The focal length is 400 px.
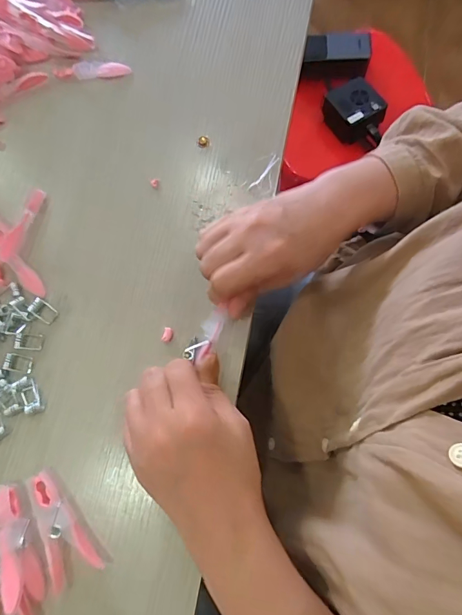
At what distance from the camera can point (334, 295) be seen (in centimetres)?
33.6

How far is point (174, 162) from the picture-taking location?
1.176 feet

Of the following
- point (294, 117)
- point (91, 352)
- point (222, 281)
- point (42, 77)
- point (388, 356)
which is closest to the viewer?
point (388, 356)

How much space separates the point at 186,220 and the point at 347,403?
19.9cm

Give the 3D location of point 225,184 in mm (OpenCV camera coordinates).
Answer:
(-5, -107, 348)

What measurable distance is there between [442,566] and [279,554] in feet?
0.333

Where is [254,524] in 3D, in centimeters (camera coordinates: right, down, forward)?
(1.4, 12.9, 23.7)

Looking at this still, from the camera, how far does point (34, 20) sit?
1.332 ft

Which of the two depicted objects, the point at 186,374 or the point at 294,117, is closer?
the point at 186,374

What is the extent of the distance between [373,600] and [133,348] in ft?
0.737

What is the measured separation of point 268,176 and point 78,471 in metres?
0.283

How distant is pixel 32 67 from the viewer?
41.9 cm

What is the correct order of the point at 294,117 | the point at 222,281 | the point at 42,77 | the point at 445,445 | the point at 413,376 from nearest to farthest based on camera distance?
1. the point at 445,445
2. the point at 413,376
3. the point at 222,281
4. the point at 42,77
5. the point at 294,117

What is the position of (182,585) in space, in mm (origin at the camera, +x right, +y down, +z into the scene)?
(-35, 199, 285)

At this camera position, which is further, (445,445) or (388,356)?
(388,356)

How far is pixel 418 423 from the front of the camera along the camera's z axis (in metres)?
0.202

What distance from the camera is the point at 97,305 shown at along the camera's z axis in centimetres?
33.5

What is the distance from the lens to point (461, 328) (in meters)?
0.204

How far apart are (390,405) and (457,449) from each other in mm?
39

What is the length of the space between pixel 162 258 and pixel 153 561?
0.230 metres

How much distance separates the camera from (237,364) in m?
0.309

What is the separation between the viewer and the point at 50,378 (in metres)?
0.320

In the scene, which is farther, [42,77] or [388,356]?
[42,77]
